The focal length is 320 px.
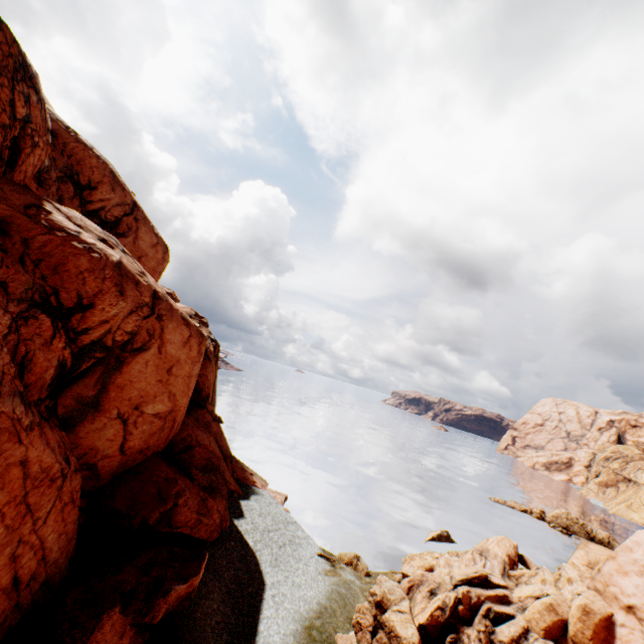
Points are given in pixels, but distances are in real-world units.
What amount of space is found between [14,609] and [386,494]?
38.8m

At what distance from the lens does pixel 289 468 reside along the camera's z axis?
135ft

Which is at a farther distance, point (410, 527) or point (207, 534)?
point (410, 527)

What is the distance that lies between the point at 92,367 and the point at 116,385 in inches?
69.8

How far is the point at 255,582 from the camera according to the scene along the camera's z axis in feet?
56.3

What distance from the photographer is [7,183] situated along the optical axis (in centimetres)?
1270

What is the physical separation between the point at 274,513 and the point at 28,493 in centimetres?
2059

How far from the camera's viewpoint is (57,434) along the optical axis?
12305 mm

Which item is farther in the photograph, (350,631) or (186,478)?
(186,478)

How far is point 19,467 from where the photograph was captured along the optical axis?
30.5 feet

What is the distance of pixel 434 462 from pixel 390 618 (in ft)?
204

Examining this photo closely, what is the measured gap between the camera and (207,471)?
2131 cm

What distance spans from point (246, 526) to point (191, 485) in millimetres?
5123

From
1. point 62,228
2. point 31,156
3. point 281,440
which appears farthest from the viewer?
point 281,440

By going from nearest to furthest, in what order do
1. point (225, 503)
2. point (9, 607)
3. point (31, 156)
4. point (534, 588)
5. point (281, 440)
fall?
point (9, 607) → point (31, 156) → point (534, 588) → point (225, 503) → point (281, 440)

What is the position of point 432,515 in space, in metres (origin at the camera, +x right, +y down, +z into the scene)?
(13.17, 23.16, 38.50)

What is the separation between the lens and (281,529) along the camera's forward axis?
2408 centimetres

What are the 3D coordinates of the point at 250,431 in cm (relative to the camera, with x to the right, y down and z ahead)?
(-1199, 1819, 5366)

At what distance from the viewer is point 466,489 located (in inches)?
2180

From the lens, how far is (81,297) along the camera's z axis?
13.1m

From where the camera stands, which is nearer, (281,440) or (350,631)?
(350,631)

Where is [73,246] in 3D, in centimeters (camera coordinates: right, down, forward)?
(-1005, -308, 1305)

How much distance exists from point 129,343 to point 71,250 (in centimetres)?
635
